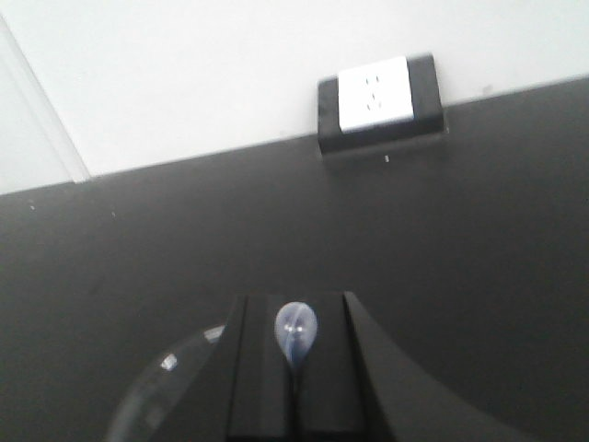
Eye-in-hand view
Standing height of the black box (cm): 6.4
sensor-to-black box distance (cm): 51.4
